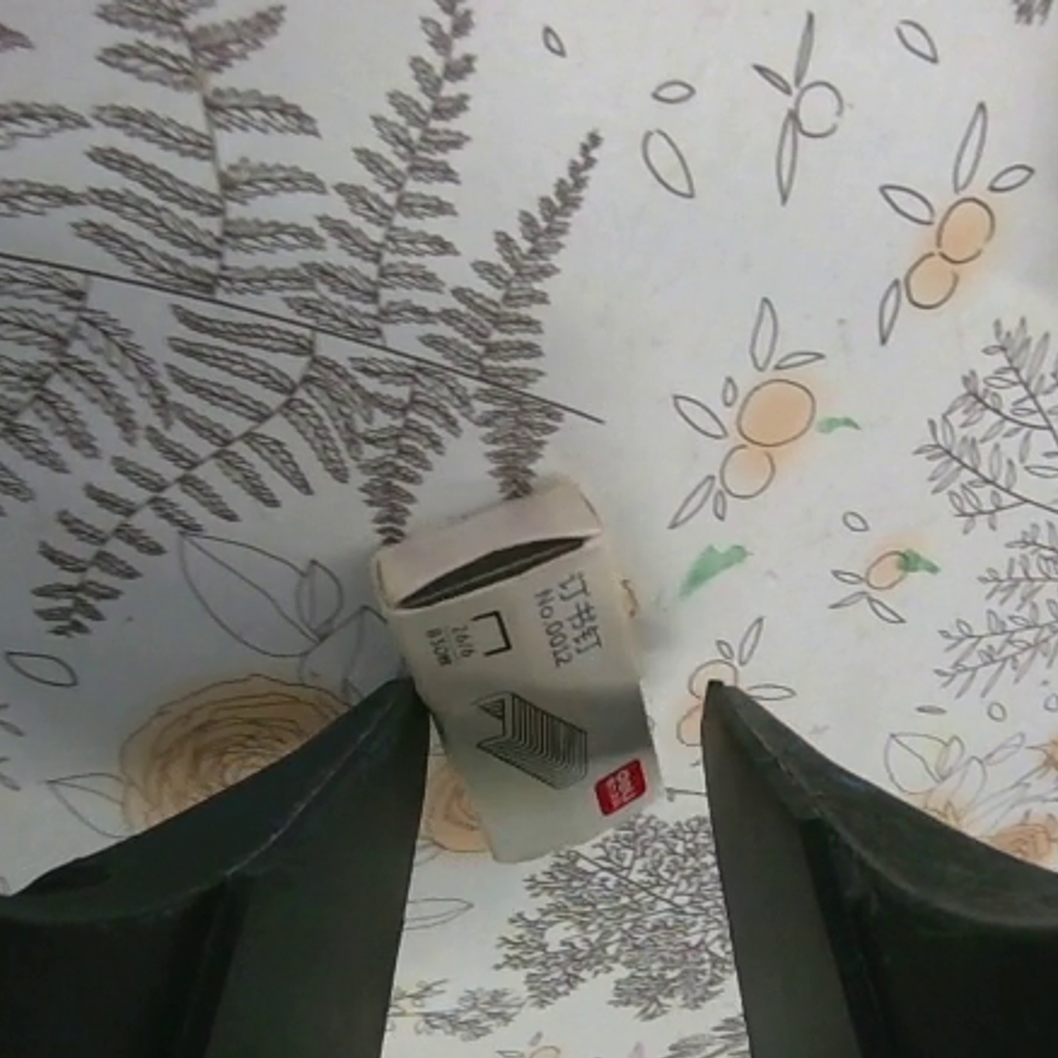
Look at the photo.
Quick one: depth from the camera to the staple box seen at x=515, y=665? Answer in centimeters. 13.5 cm.
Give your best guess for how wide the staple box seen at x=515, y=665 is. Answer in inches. 1.2 in.
